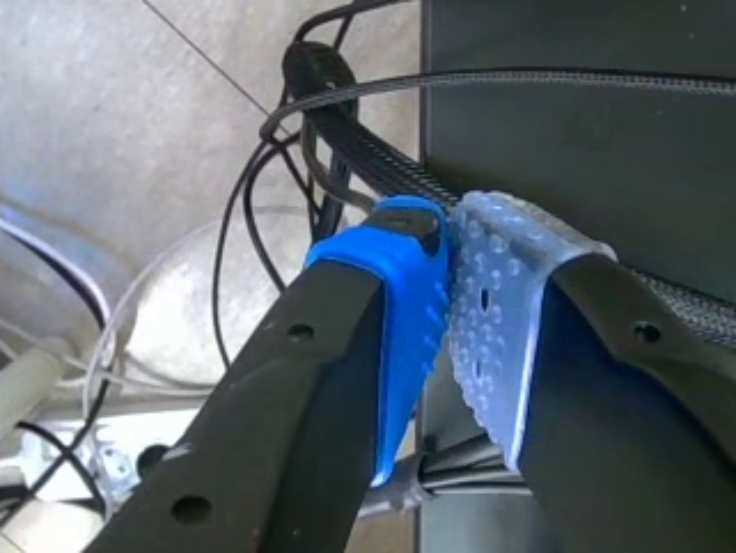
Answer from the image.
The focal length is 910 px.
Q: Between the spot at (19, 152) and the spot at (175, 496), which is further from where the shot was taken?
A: the spot at (19, 152)
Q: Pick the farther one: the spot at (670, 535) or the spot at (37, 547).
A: the spot at (37, 547)
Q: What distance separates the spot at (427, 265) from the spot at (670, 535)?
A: 4.5 cm
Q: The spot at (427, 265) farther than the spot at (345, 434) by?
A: 2.1 cm
